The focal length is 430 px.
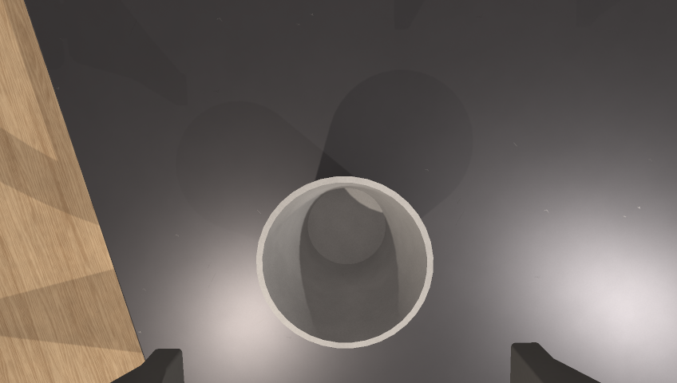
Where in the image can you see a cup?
(344, 262)

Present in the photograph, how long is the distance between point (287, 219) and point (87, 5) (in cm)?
20.8

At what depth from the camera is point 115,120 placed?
0.984 ft

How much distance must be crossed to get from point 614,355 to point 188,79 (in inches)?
14.17

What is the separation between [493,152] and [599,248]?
0.333 feet

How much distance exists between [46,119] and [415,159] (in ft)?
3.659

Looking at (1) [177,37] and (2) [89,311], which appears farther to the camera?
(2) [89,311]

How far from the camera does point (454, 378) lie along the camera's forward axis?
0.315 m

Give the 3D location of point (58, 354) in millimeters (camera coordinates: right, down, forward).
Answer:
(-750, 437, 1150)

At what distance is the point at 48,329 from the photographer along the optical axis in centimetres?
114.2

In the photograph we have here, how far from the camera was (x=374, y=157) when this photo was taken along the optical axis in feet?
0.976

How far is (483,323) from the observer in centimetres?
30.9

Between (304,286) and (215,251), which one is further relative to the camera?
(215,251)

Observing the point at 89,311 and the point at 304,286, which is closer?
the point at 304,286

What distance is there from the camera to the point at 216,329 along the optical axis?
0.316 m

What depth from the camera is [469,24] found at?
0.935 feet

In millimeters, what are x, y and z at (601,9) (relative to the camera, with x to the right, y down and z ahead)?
(172, -119, 281)

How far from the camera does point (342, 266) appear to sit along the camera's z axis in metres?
0.299
